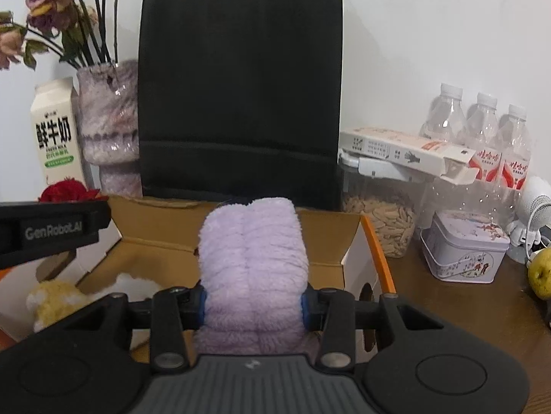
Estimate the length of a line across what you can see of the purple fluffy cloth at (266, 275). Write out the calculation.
Actual span ≈ 4.3 cm
Edge pixels: (200, 274), (307, 277)
Span in pixels = √((307 - 200)² + (277 - 274)²) = 107 px
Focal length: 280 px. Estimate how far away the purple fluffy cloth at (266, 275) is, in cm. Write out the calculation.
Distance = focal length · actual span / span in pixels = 280 · 4.3 / 107 = 11.3 cm
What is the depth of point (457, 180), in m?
0.220
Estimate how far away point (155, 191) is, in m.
0.367
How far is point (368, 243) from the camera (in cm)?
24.6
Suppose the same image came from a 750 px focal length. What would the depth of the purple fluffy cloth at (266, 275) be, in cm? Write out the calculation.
Distance = focal length · actual span / span in pixels = 750 · 4.3 / 107 = 30.1 cm
